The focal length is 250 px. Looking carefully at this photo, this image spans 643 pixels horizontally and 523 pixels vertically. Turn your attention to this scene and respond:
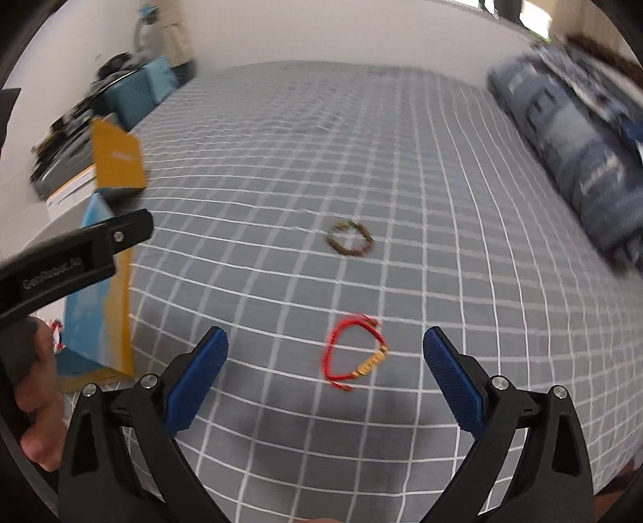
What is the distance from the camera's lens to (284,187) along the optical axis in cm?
39.0

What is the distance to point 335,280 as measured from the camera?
11.08 inches

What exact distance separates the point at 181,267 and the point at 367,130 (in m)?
0.489

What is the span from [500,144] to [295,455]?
0.823 meters

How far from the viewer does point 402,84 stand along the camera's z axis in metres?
0.690

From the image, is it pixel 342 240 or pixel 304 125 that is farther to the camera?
pixel 304 125

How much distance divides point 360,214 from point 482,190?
26.8 centimetres

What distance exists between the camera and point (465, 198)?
1.247 ft

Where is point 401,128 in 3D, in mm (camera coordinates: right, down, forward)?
(184, -335, 541)

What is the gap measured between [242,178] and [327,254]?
0.770ft

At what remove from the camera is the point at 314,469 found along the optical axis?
0.166 meters

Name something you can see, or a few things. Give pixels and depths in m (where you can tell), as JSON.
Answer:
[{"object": "red cord bracelet", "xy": [354, 354]}, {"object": "brown beaded bracelet", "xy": [348, 240]}, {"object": "bed", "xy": [461, 322], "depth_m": 0.248}]

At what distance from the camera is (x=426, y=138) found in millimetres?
520

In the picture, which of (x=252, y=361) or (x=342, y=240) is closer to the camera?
(x=252, y=361)

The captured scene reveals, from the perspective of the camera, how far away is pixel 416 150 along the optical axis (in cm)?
48.0

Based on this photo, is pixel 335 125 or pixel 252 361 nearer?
pixel 252 361

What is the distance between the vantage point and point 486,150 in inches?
19.82

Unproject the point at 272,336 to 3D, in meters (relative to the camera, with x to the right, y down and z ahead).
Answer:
(-0.058, 0.076, 0.243)
